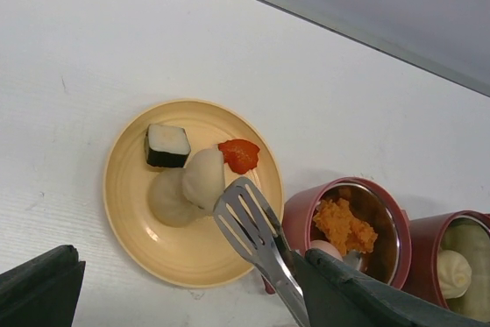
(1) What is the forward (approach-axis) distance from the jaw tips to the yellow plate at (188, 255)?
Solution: about 14 centimeters
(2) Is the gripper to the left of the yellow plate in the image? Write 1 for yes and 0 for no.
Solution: 0
